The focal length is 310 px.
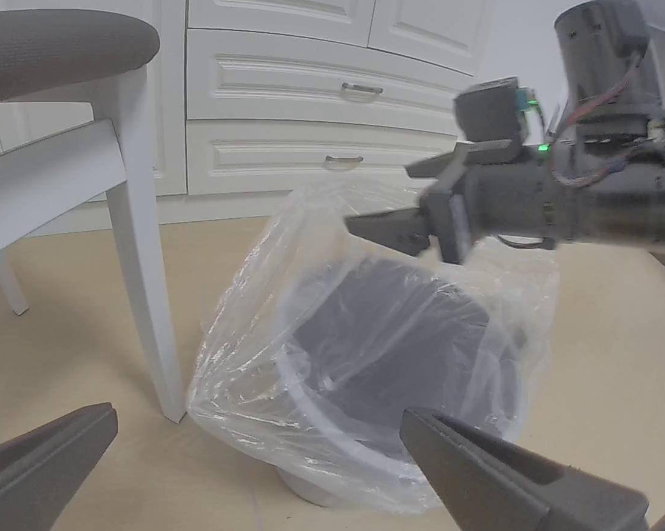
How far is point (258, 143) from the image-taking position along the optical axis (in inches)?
26.39

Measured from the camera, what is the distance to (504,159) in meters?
0.204

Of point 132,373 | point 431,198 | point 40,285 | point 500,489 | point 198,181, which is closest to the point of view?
point 500,489

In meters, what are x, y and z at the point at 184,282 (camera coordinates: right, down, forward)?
(-0.289, 0.034, 0.570)

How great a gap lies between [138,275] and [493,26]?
1078 mm

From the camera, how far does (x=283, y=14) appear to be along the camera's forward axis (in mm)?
511

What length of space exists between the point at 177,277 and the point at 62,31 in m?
0.564

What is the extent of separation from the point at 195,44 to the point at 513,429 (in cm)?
70.4

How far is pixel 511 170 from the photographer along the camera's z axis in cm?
19.8

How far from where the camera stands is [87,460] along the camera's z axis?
63 millimetres

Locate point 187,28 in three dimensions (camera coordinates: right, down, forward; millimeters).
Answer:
(-245, -445, 448)

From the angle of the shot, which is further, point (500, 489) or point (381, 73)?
point (381, 73)

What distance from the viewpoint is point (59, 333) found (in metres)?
0.394

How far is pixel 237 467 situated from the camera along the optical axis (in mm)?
346

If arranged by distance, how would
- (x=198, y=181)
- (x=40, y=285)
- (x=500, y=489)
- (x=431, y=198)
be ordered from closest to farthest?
(x=500, y=489), (x=431, y=198), (x=40, y=285), (x=198, y=181)

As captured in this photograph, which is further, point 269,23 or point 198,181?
point 198,181

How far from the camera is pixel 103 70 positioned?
93 millimetres

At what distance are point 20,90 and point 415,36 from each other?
84.8 centimetres

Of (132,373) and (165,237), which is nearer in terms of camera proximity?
(132,373)

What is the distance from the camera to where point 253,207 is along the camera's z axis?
0.791 meters

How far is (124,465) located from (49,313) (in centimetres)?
32.3

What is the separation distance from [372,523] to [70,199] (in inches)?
17.95

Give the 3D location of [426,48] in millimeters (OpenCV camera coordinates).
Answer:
(261, -536, 699)
